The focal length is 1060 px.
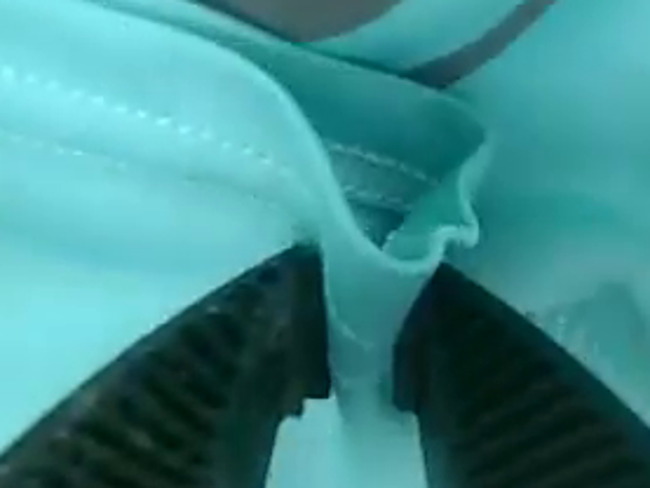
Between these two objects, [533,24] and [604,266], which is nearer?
[533,24]

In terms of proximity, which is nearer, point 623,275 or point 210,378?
point 210,378

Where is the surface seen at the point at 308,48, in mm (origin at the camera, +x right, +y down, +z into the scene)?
(-2, -22, 116)

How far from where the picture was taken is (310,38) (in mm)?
115

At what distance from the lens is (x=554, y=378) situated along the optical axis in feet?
0.351

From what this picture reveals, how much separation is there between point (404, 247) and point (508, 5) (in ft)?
0.106

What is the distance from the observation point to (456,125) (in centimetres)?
12.0

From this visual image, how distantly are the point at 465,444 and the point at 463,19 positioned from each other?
0.044m

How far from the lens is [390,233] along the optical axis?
0.425 feet

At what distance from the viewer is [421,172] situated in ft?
0.409

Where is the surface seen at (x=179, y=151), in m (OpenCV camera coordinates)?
(-0.017, -0.011, 0.125)

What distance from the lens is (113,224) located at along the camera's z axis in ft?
0.438

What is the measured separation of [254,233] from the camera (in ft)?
0.431

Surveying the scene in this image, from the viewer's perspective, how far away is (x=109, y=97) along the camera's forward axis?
0.121 meters

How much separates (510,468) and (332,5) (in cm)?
5.0

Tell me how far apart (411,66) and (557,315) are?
0.041 metres

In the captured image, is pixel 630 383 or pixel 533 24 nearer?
pixel 533 24

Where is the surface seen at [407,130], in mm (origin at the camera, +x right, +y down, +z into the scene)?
(9, -13, 121)

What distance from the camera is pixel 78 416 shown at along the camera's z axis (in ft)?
0.333
